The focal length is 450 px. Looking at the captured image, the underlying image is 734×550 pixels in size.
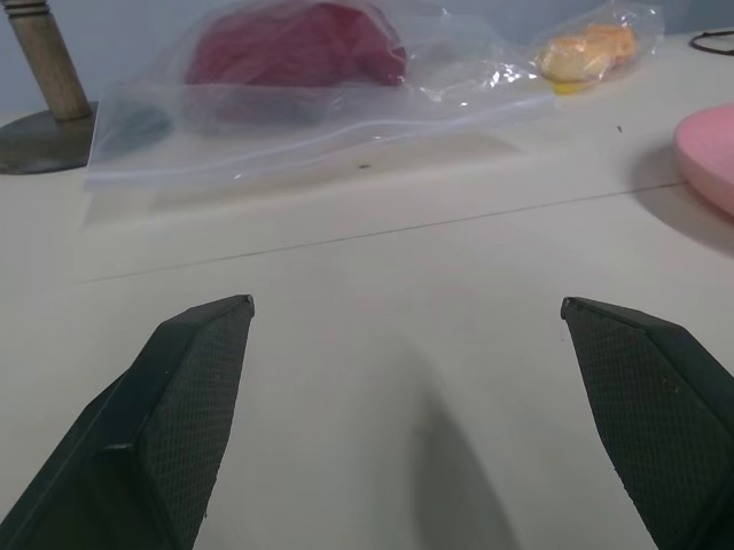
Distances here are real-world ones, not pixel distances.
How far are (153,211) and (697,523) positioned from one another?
0.308 meters

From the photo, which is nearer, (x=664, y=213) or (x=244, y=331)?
(x=244, y=331)

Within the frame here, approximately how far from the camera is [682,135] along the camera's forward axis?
0.880 feet

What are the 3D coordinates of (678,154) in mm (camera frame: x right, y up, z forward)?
(180, 71, 258)

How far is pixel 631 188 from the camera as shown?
0.896ft

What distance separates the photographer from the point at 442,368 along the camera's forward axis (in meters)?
0.164

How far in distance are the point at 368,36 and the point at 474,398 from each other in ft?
0.998

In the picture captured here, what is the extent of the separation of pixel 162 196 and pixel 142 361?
0.913 ft

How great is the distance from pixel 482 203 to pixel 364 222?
7.3 cm

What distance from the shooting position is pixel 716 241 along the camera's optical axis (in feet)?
0.733

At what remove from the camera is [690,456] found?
0.204ft

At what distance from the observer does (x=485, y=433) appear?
14.1 cm

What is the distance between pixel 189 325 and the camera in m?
0.074

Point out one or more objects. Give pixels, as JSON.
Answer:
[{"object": "plate", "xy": [709, 150]}]

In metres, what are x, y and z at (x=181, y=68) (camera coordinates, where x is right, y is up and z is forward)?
(-0.158, 0.178, 0.382)

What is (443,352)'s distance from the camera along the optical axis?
17.1 cm

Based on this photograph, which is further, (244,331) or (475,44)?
(475,44)

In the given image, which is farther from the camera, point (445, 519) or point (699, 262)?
point (699, 262)
